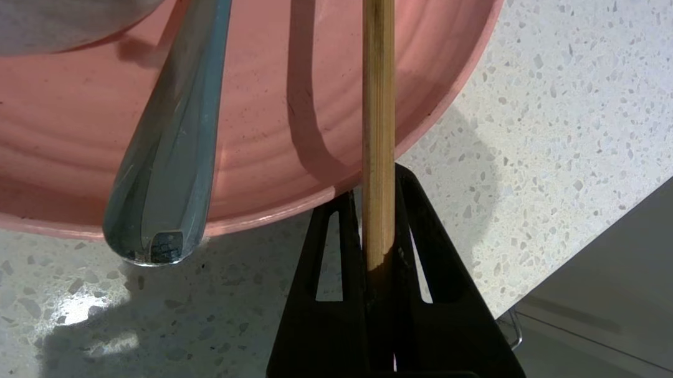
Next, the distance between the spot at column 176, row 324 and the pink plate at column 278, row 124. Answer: 66mm
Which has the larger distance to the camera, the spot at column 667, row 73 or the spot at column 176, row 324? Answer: The spot at column 667, row 73
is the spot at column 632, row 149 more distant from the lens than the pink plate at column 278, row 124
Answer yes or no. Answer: Yes
